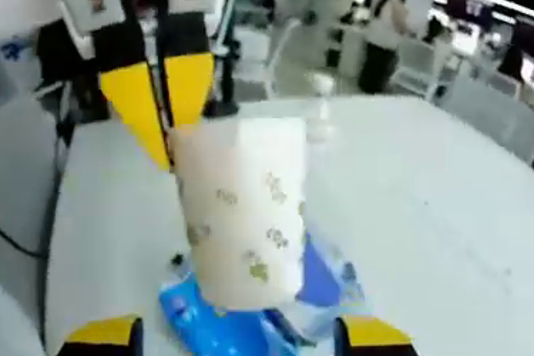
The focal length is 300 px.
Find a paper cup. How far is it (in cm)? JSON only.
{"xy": [238, 167], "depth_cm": 10.7}
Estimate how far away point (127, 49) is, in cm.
11.3
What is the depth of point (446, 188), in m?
0.48
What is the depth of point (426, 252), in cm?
35.1
